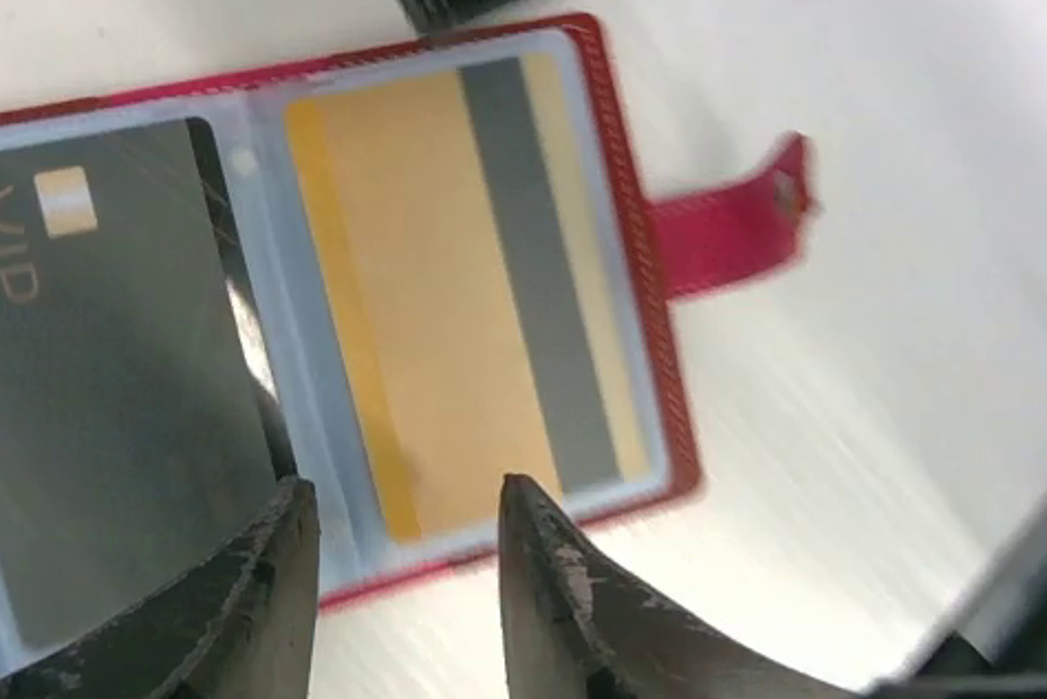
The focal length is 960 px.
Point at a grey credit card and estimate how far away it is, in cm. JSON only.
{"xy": [76, 245], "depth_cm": 16.5}
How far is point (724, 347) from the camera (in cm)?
20.6
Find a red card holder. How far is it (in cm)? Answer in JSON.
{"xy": [704, 239], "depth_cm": 20.2}
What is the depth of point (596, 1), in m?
0.20
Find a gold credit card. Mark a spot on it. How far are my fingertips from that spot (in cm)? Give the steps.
Where the fingertips would meet: at (405, 499), depth ~ 14.9 cm
Gold credit card: at (446, 190), depth ~ 17.9 cm
Forward = object depth - fingertip depth = 17.9 - 14.9 = 3.0 cm
Right of the fingertips ~ 0.7 cm
Down from the fingertips ~ -5.4 cm
Total distance = sqrt(forward**2 + right**2 + down**2) = sqrt(3.0**2 + 0.7**2 + (-5.4)**2) = 6.2 cm
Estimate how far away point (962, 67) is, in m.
0.22
